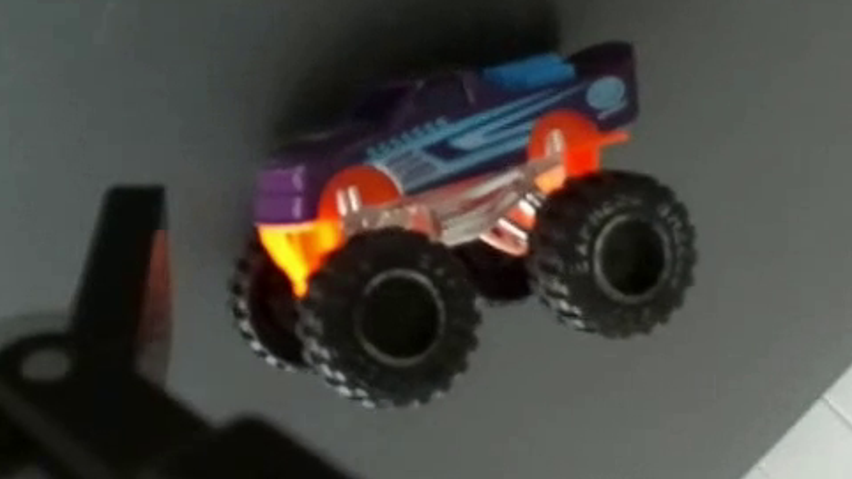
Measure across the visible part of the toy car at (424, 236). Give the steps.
Physical span ≈ 6.7 cm
Opposite edges: (232, 297), (625, 173)
Span in pixels = √((625 - 232)² + (297 - 173)²) = 412 px
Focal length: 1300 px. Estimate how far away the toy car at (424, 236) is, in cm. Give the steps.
Depth = focal length · physical span / span in pixels = 1300 · 6.7 / 412 = 21.1 cm
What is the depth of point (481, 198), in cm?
20.7
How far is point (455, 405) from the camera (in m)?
0.29
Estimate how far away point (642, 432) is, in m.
0.33
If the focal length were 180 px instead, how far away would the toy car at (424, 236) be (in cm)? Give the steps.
Depth = focal length · physical span / span in pixels = 180 · 6.7 / 412 = 2.9 cm
